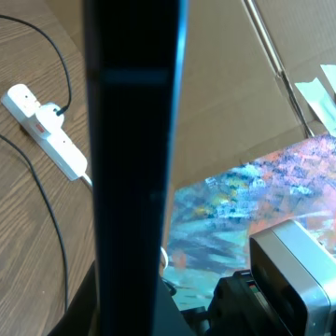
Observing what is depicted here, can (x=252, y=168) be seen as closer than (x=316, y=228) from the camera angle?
Yes

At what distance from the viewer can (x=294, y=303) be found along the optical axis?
14.4 centimetres

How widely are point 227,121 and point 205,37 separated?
0.248 m

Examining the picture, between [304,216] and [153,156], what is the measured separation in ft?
3.882

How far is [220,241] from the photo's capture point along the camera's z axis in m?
1.205

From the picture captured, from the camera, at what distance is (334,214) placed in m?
1.101

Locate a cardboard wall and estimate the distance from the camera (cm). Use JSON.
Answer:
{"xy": [242, 104], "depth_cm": 89.8}

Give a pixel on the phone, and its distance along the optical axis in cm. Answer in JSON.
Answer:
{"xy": [134, 168], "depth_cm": 4.6}

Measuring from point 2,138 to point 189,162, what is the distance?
638mm

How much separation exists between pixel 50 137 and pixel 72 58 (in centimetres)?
33.8

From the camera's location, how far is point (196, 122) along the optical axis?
0.936 m

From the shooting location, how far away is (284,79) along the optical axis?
85.5 cm

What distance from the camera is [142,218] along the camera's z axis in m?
0.050

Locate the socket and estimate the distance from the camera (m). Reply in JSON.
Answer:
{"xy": [48, 133], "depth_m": 0.511}

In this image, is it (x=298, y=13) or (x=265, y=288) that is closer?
(x=265, y=288)

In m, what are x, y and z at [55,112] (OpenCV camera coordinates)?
(-0.204, -0.101, 0.530)

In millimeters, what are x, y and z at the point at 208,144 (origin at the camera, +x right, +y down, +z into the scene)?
(123, -74, 971)

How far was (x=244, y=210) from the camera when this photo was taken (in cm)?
111.9

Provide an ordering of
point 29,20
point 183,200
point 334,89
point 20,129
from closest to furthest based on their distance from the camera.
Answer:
point 20,129, point 29,20, point 334,89, point 183,200

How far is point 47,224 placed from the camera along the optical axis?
0.486 metres
